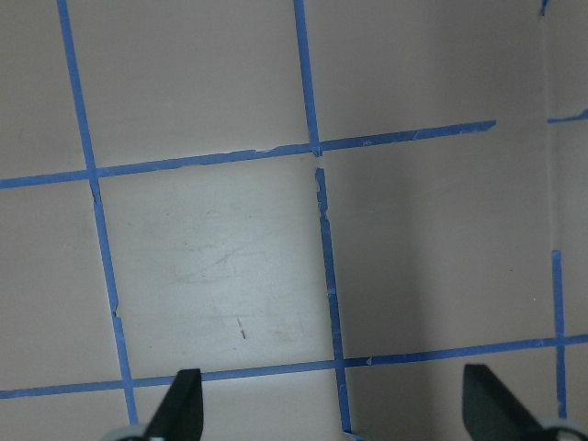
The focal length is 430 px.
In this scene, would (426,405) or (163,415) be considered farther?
(426,405)

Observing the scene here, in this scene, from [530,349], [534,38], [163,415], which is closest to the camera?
[163,415]

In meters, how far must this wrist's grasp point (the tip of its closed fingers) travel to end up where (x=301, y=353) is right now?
0.327

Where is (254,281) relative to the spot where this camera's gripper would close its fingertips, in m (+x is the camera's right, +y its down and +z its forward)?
(-0.059, 0.008, 0.306)

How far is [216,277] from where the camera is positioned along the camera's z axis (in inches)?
18.37

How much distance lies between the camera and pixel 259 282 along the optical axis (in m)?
0.466

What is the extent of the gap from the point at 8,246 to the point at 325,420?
40.3cm

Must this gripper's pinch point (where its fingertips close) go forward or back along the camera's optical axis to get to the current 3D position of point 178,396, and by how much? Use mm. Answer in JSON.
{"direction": "back", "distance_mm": 35}

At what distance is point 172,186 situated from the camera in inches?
17.93

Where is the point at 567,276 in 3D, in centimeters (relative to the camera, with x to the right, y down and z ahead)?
(28.9, 5.8, 45.4)

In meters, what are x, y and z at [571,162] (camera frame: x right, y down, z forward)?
(0.284, -0.062, 0.439)

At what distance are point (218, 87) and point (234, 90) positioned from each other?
1.7 centimetres

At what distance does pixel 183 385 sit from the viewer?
0.432 ft

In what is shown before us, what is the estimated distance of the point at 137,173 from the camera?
1.492 ft

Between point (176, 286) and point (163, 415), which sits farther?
point (176, 286)

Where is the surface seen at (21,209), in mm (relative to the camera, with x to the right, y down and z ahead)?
(-300, -13, 464)

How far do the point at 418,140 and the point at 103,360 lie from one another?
1.390 feet

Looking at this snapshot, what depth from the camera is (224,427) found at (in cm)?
48.9

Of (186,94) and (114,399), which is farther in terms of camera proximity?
(114,399)

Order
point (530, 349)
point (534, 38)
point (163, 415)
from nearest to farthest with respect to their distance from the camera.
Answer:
point (163, 415), point (534, 38), point (530, 349)

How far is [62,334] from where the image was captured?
480mm

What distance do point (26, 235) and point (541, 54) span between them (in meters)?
0.575

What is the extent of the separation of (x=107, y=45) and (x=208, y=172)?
16.5 cm

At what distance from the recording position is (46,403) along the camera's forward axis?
49.2cm

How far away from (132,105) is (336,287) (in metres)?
0.290

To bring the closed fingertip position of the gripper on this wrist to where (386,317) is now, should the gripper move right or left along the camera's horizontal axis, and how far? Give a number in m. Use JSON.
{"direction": "right", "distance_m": 0.086}

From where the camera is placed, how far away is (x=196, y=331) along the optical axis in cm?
47.5
